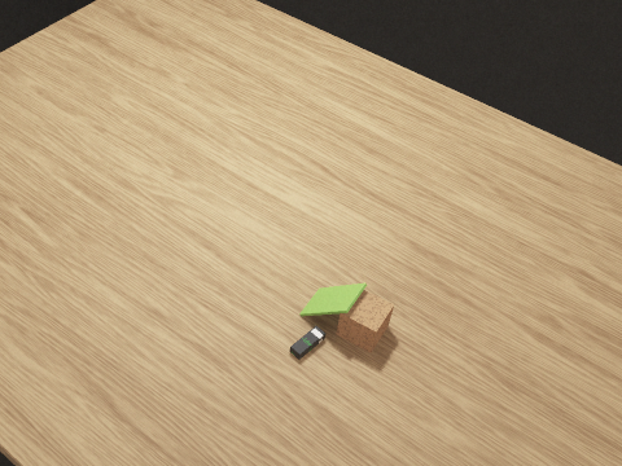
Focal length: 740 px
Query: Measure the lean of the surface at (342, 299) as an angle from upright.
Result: approximately 48°
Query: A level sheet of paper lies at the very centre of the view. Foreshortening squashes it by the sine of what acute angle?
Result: approximately 48°
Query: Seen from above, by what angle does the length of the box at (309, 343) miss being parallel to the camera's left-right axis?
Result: approximately 47°
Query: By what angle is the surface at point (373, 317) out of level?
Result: approximately 1°
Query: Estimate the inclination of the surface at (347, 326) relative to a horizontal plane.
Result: approximately 90°
